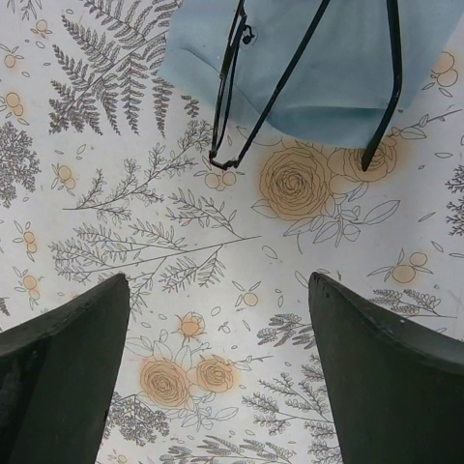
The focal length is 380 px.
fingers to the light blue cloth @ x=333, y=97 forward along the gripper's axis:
0.093 m
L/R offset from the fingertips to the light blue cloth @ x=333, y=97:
right: 0.058 m
